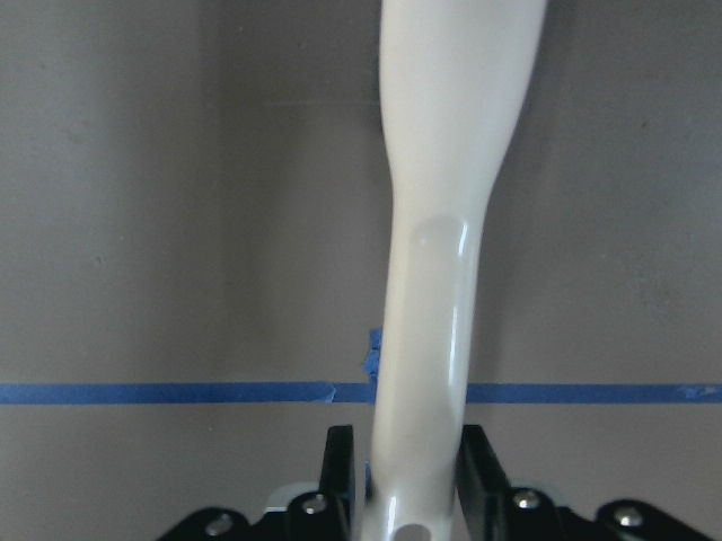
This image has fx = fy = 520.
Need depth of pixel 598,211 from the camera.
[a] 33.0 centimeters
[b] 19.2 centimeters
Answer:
b
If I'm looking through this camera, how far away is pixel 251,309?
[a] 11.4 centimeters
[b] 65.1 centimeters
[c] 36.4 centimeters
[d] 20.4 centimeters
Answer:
d
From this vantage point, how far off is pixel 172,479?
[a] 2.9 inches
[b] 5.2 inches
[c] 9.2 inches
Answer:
c
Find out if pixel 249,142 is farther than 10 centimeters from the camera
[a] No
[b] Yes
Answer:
b
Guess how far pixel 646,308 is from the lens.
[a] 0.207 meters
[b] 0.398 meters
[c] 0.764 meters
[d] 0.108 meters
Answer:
a
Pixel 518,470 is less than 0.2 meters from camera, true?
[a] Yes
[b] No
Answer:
b
